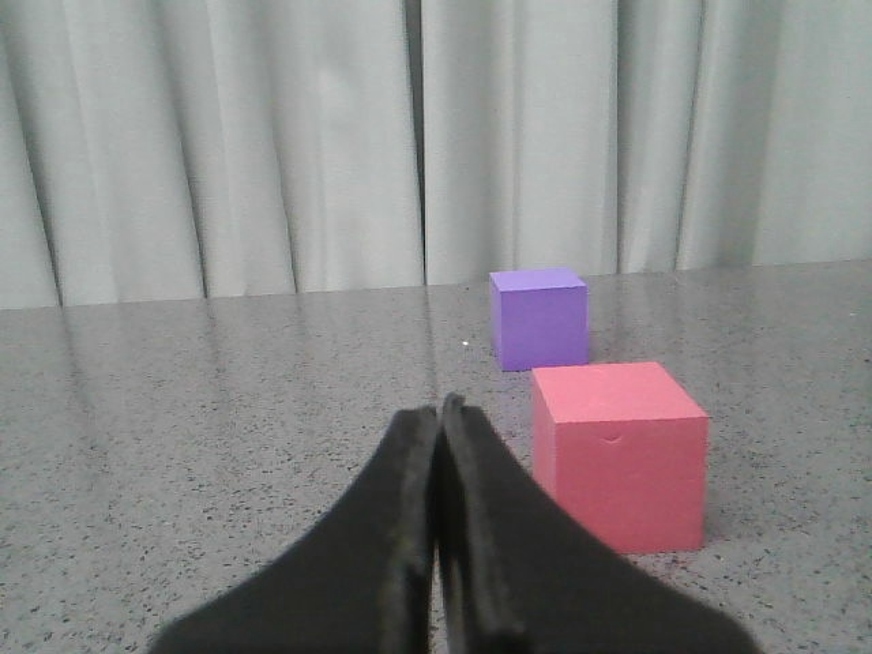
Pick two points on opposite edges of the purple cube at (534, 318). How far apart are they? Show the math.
Physical size ≈ 6.5 cm
Opposite edges: (493, 321), (587, 316)
Size in pixels = √((587 - 493)² + (321 - 316)²) = 94 px
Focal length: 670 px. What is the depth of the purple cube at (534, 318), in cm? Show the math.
Depth = focal length × physical size / size in pixels = 670 × 6.5 / 94 = 46.3 cm
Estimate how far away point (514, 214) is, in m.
0.728
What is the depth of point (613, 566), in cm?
6.5
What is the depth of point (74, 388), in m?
0.490
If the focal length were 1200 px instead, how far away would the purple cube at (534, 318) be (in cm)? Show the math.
Depth = focal length × physical size / size in pixels = 1200 × 6.5 / 94 = 83.0 cm
